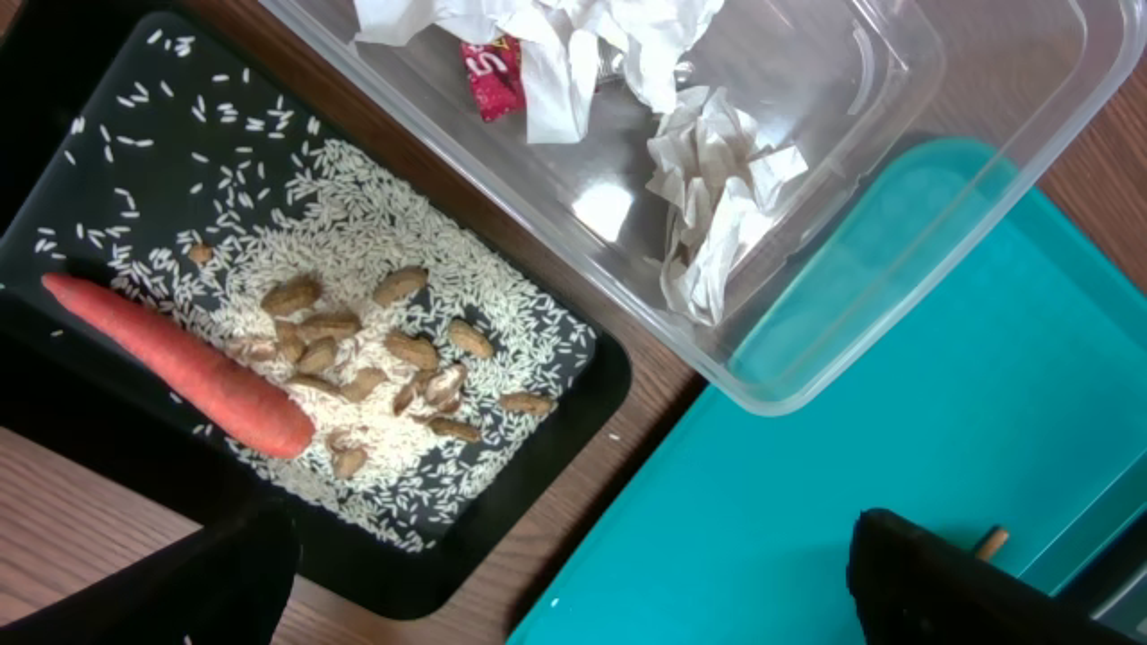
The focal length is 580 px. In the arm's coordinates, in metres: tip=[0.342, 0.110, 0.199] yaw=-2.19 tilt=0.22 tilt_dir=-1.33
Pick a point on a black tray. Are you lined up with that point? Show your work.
Black tray: at (85, 405)
Spot straight below the gripper: (513, 276)
Error right in the image ≈ -0.202 m
Error up in the image ≈ -0.057 m
Image right, in the arm's axes = (cos(yaw), sin(yaw)) = (cos(-2.19), sin(-2.19)) = (-0.580, -0.814)
Image up, in the arm's axes = (-sin(yaw), cos(yaw)) = (0.814, -0.580)
Move = error right × image right + error up × image up = -0.202 × (-0.580, -0.814) + (-0.057) × (0.814, -0.580) = (0.071, 0.197) m
New position = tip + move = (0.342, 0.110) + (0.071, 0.197) = (0.413, 0.307) m
Distance to move = √(0.071² + 0.197²) = 0.209 m
Lined up (within 0.02 m)? 0.209 ≥ 0.02, so no
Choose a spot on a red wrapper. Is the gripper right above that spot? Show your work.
Red wrapper: at (491, 60)
Spot straight below the gripper: (513, 276)
Error right in the image ≈ -0.009 m
Error up in the image ≈ 0.093 m
Image right, in the arm's axes = (cos(yaw), sin(yaw)) = (cos(-2.19), sin(-2.19)) = (-0.580, -0.814)
Image up, in the arm's axes = (-sin(yaw), cos(yaw)) = (0.814, -0.580)
Move = error right × image right + error up × image up = -0.009 × (-0.580, -0.814) + 0.093 × (0.814, -0.580) = (0.081, -0.047) m
New position = tip + move = (0.342, 0.110) + (0.081, -0.047) = (0.423, 0.063) m
Distance to move = √(0.081² + (-0.047)²) = 0.094 m
Lined up (within 0.02 m)? 0.094 ≥ 0.02, so no
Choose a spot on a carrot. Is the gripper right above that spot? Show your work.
Carrot: at (241, 402)
Spot straight below the gripper: (513, 276)
Error right in the image ≈ -0.128 m
Error up in the image ≈ -0.053 m
Image right, in the arm's axes = (cos(yaw), sin(yaw)) = (cos(-2.19), sin(-2.19)) = (-0.580, -0.814)
Image up, in the arm's axes = (-sin(yaw), cos(yaw)) = (0.814, -0.580)
Move = error right × image right + error up × image up = -0.128 × (-0.580, -0.814) + (-0.053) × (0.814, -0.580) = (0.031, 0.135) m
New position = tip + move = (0.342, 0.110) + (0.031, 0.135) = (0.373, 0.245) m
Distance to move = √(0.031² + 0.135²) = 0.139 m
Lined up (within 0.02 m)? 0.139 ≥ 0.02, so no
